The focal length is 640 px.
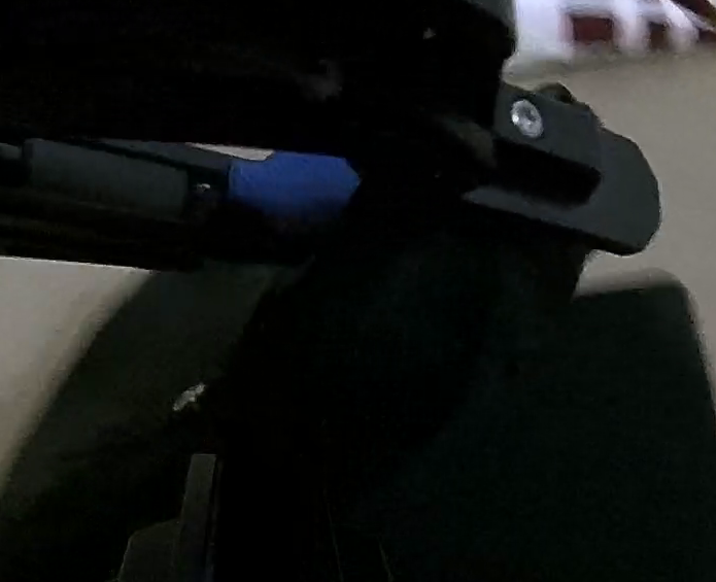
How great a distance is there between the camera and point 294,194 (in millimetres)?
124

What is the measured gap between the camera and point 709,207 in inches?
12.75

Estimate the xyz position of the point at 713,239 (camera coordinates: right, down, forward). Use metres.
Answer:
(0.193, -0.029, 0.303)

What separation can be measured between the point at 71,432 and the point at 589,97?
40.9cm

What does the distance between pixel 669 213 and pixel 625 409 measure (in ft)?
0.528

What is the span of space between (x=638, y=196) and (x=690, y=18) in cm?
49.3

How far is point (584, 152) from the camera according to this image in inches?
3.92

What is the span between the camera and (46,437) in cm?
24.7

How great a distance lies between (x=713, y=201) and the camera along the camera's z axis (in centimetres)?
32.7

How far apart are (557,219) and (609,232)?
0.46 inches

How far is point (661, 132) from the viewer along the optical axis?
39.2 cm

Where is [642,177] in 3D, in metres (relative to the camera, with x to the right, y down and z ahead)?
(0.056, -0.022, 0.113)

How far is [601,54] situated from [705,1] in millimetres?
139

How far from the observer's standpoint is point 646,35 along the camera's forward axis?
474mm

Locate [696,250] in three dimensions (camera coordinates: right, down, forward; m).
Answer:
(0.178, -0.022, 0.298)

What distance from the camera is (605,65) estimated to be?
0.482 m

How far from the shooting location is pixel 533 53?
0.480 metres
